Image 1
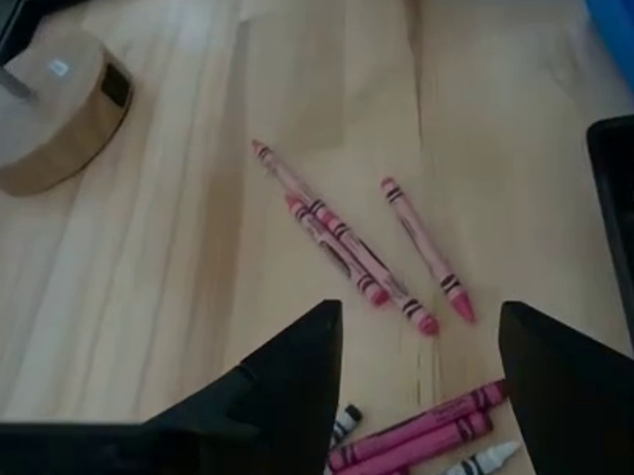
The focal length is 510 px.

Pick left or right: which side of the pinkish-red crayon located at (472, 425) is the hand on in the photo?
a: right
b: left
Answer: b
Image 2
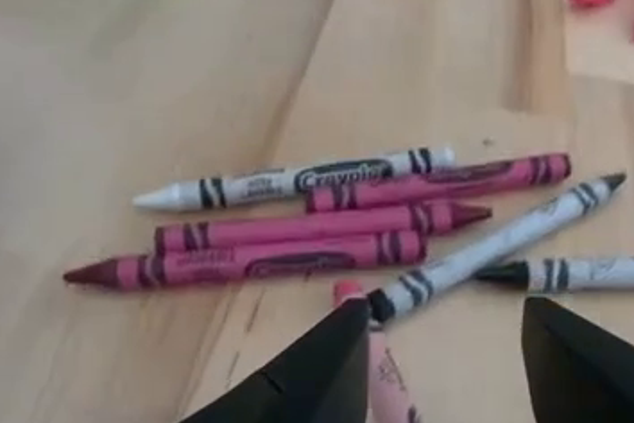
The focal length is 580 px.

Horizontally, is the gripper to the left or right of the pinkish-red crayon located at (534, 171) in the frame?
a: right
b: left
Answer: b
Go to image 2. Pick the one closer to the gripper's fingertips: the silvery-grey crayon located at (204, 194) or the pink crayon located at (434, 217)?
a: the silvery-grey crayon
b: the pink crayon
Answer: b
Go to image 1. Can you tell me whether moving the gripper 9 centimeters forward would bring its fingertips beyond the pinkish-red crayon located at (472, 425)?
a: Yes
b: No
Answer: a
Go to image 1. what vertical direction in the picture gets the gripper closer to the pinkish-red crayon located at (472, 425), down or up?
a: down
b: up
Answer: a
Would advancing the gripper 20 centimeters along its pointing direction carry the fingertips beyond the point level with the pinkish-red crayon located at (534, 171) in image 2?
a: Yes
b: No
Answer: a
